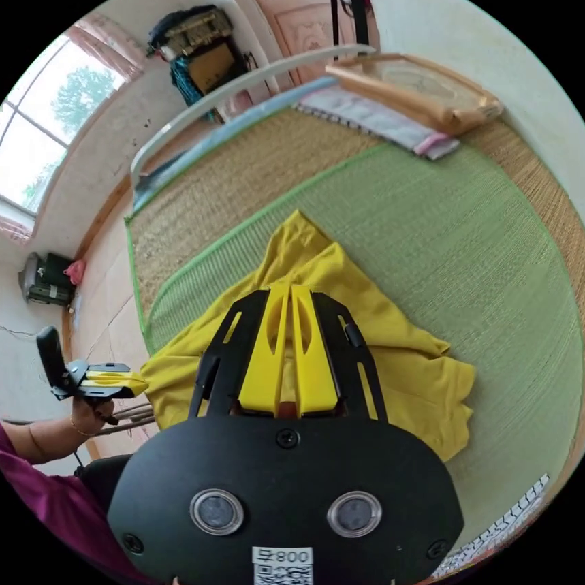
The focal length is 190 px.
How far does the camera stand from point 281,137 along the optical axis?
0.335 metres

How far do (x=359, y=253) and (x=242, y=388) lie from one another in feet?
0.760

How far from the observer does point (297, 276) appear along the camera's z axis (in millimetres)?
233

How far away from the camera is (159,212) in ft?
1.242

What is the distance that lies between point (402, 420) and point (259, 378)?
0.732 ft

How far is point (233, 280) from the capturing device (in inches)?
10.73

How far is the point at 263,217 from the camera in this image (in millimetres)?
290

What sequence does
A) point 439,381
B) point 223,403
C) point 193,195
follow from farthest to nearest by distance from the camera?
point 193,195
point 439,381
point 223,403

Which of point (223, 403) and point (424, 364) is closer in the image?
point (223, 403)

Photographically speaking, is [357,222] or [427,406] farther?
[357,222]

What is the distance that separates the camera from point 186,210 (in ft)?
1.162

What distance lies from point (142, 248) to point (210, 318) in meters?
0.303

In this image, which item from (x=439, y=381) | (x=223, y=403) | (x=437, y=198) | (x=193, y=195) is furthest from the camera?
(x=193, y=195)

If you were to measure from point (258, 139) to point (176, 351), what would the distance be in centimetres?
46.2

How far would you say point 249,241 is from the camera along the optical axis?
0.933 feet

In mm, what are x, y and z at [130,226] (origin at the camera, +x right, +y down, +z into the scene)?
(-447, -181, 394)

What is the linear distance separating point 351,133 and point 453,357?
0.425 metres

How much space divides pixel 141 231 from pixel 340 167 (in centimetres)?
48.2

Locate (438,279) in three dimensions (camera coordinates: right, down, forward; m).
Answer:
(0.196, -0.017, 0.213)

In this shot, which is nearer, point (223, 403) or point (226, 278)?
point (223, 403)

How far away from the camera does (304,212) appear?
0.278 meters

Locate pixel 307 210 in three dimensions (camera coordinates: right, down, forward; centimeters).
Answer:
(2.3, -12.7, 27.9)

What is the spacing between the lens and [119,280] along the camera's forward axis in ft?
4.071
